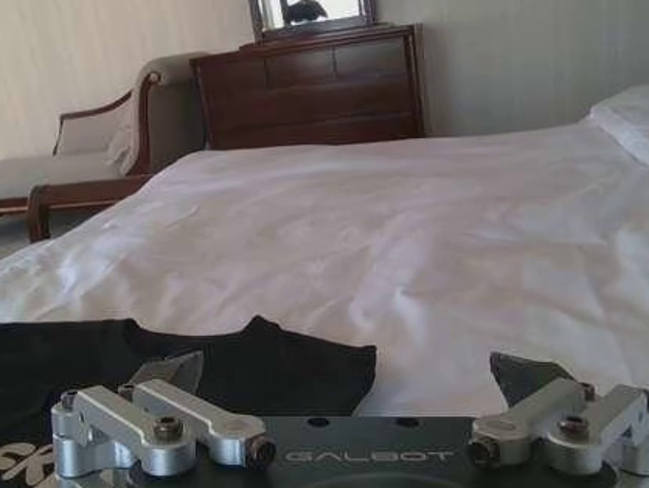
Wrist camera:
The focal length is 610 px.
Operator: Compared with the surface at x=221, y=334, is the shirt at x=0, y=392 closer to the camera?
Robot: Yes
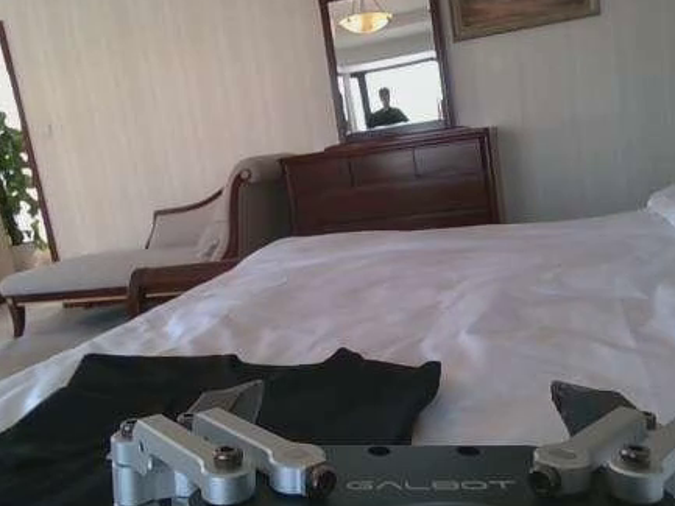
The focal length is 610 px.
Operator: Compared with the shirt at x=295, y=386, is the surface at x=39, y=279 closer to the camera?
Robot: No
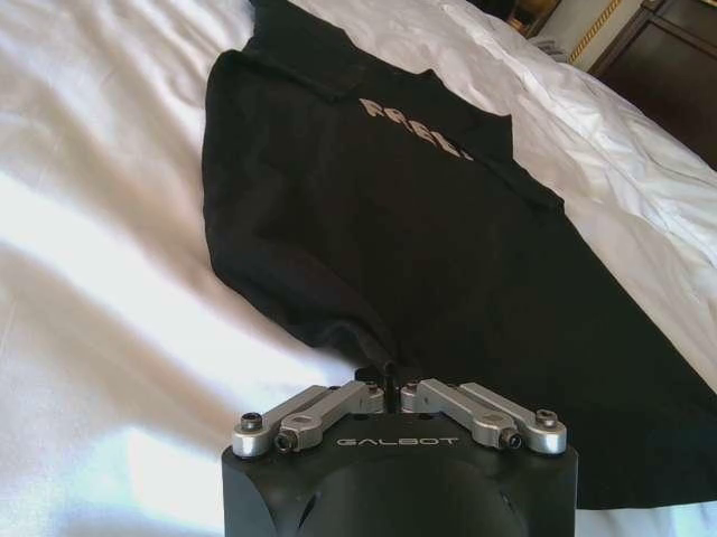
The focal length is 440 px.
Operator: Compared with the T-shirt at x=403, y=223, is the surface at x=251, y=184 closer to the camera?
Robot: Yes
